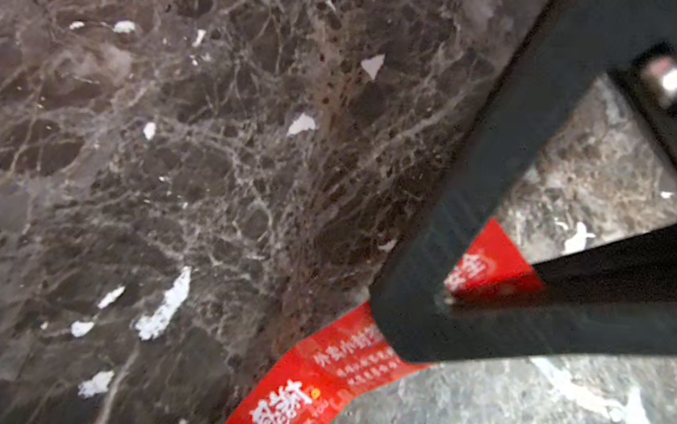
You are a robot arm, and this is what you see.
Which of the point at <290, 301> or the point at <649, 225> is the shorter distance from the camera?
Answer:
The point at <290, 301>.
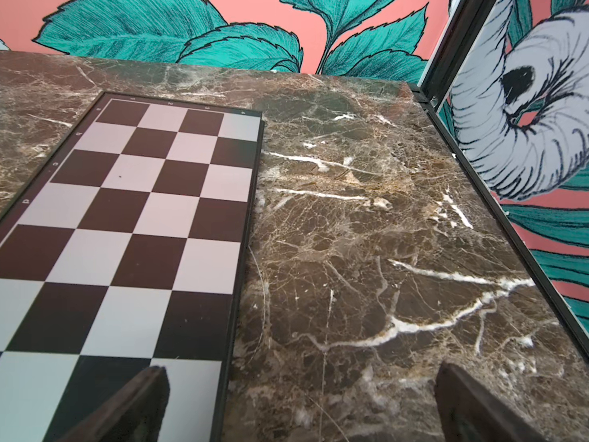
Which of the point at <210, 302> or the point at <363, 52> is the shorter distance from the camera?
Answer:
The point at <210, 302>.
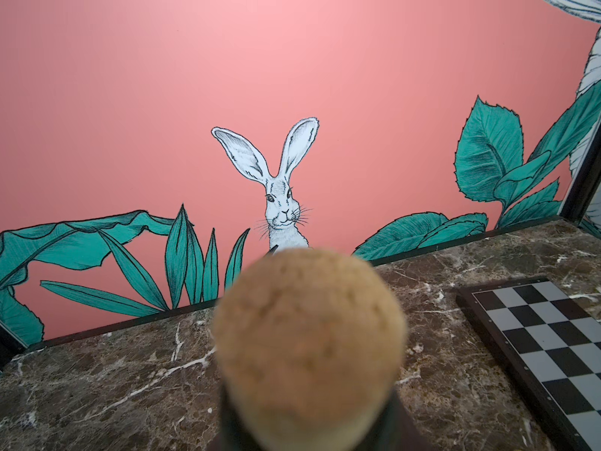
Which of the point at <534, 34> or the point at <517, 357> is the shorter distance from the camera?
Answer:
The point at <517, 357>.
